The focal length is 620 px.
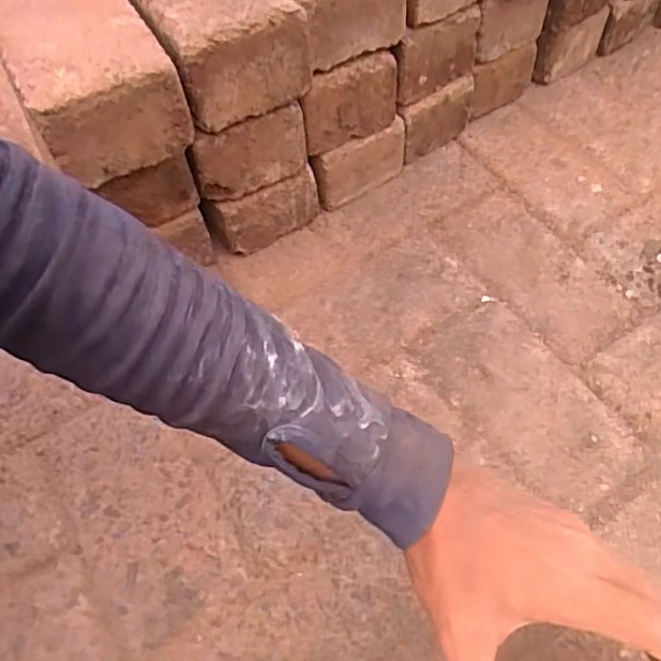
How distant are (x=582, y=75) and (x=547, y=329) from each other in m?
0.39

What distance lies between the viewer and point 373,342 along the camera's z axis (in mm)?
585

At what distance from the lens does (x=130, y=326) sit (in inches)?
10.43

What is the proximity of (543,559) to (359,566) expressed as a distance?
226 mm

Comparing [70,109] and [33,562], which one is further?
[33,562]

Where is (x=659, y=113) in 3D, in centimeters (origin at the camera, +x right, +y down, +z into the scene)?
(40.1, -26.5, 72.2)

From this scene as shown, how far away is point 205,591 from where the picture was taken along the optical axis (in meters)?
0.48

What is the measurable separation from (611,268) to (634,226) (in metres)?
0.07

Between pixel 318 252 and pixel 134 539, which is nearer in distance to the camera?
pixel 134 539

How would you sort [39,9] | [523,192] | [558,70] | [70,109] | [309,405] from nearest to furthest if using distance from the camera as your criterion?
1. [309,405]
2. [70,109]
3. [39,9]
4. [523,192]
5. [558,70]

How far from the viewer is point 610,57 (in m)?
0.78

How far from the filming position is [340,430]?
11.53 inches

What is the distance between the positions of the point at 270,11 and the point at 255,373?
30.9 centimetres

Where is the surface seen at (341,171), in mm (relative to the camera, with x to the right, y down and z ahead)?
(11, -161, 626)

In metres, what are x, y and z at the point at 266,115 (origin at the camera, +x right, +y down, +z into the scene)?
(-0.054, -0.182, 0.521)

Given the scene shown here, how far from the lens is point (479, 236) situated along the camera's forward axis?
643 millimetres

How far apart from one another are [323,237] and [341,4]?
236 mm

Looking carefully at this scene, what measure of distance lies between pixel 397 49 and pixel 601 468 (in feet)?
1.34

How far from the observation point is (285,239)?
65.2 cm

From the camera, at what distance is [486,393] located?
547mm

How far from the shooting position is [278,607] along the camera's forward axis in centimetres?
47.0

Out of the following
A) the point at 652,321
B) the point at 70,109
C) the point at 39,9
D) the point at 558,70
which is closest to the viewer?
the point at 70,109

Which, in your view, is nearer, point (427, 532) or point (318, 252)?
point (427, 532)
